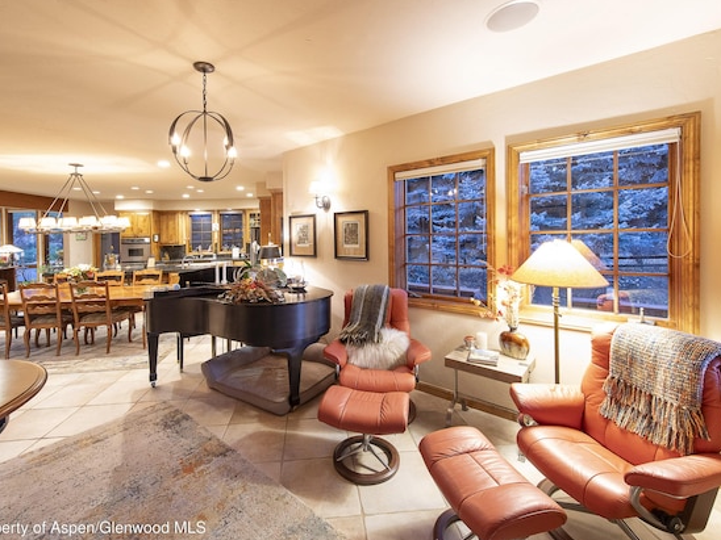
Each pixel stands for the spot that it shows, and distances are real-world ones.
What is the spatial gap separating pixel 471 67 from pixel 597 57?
2.58 feet

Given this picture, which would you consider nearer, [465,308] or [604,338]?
[604,338]

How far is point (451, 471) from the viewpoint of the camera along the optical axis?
1.51 meters

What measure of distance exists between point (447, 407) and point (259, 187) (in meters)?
5.01

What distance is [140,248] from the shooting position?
26.0 ft

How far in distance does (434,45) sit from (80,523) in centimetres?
330

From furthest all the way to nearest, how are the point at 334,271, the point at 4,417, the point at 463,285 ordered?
the point at 334,271, the point at 463,285, the point at 4,417

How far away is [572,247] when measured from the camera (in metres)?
2.07

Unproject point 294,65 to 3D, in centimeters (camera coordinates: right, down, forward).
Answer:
(-46, -137, 216)

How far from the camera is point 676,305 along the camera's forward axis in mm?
2203

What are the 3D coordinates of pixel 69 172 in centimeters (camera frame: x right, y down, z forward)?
(-475, -158, 495)

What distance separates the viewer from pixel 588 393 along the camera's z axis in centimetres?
196

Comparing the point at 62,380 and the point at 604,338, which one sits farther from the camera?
the point at 62,380

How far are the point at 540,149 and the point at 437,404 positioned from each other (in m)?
2.25

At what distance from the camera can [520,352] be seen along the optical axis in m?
2.47

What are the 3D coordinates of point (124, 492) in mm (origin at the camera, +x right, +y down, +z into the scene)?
(-1373, 1287, 1771)

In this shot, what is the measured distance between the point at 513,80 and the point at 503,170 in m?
0.64

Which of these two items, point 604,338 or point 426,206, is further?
point 426,206

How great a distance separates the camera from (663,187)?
2274 millimetres

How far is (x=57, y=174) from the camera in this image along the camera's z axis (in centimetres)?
502

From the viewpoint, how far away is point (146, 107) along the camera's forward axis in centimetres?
270

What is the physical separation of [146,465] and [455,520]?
1885 mm

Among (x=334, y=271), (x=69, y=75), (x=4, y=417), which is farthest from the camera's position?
(x=334, y=271)
